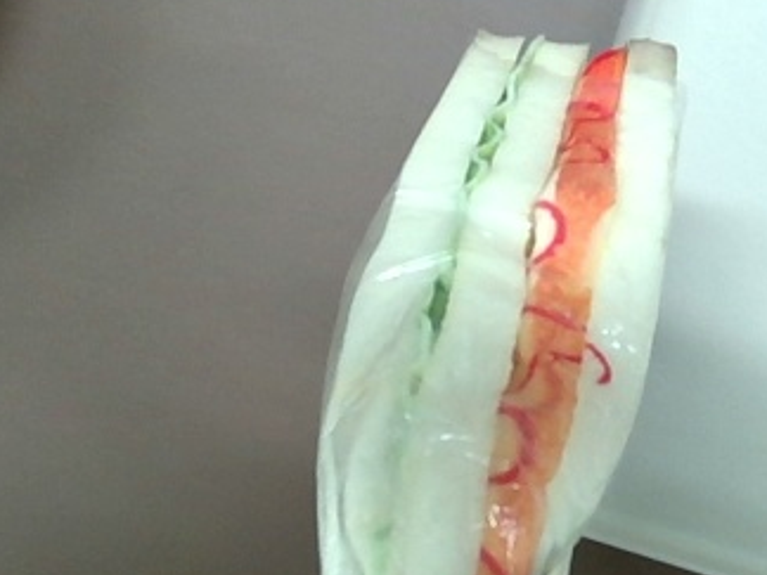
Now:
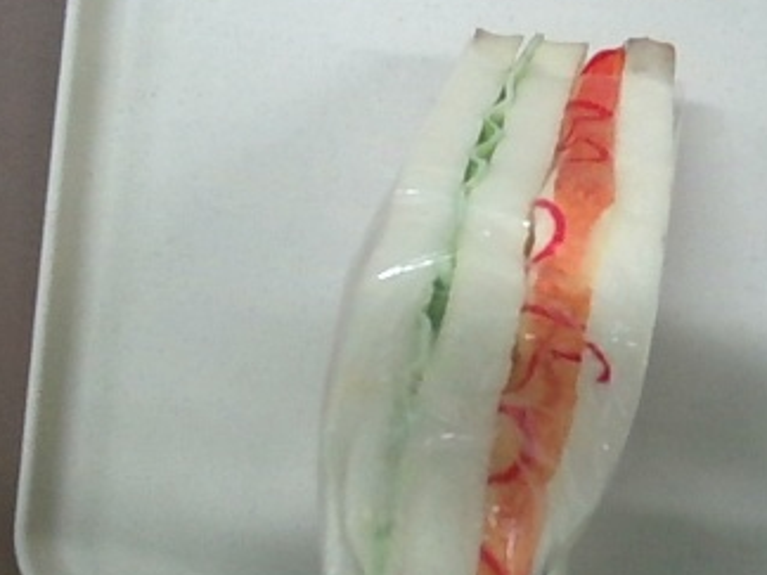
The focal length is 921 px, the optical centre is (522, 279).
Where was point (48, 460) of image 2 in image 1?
hidden
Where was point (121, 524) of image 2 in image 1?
hidden
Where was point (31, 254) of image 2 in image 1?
hidden
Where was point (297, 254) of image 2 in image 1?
[718, 280]
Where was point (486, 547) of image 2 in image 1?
moved
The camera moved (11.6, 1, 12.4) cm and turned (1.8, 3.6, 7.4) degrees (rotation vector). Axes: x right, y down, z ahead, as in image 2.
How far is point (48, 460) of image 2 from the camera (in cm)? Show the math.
Same point in image 1: hidden, so can't triangulate
Estimated depth ≈ 25.7 cm
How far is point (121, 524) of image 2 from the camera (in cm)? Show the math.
Same point in image 1: hidden, so can't triangulate
Estimated depth ≈ 26.0 cm
